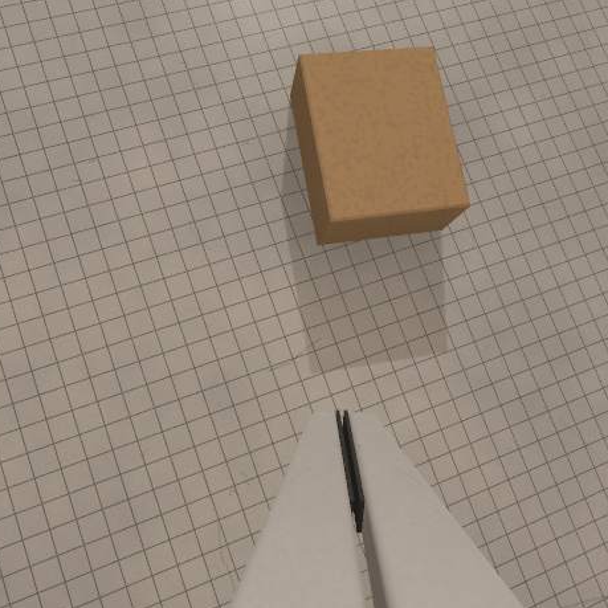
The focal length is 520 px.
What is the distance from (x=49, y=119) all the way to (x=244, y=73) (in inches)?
3.04

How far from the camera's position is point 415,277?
0.674 ft

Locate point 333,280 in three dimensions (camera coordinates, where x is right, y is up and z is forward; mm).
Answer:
(11, 9, 200)

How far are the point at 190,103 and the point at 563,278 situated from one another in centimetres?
16.6

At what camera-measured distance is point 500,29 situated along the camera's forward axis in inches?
9.35

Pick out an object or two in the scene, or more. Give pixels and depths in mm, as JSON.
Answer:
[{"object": "box", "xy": [376, 143], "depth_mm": 186}]

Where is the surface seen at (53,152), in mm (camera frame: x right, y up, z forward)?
(-93, 56, 193)

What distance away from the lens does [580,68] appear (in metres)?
0.240

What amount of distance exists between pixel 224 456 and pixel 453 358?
0.308 feet

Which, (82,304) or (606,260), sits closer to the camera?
(82,304)

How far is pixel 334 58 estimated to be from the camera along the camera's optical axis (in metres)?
0.191

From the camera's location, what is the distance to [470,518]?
0.618 feet

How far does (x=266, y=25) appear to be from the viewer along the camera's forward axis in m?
0.219

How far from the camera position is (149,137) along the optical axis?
7.89 inches

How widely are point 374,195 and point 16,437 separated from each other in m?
0.146

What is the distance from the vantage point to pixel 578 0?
0.248 metres
